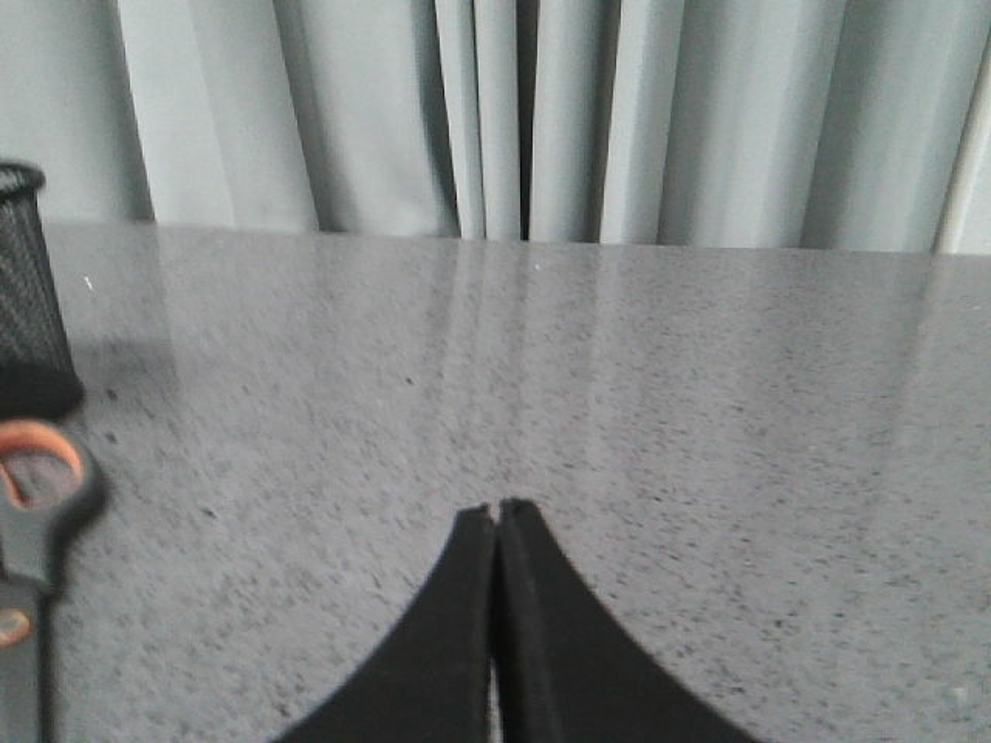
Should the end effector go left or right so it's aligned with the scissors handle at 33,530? Left.
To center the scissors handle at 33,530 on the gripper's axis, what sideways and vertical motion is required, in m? Left by 0.149 m, down by 0.068 m.
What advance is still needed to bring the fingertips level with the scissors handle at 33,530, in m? 0.114 m.
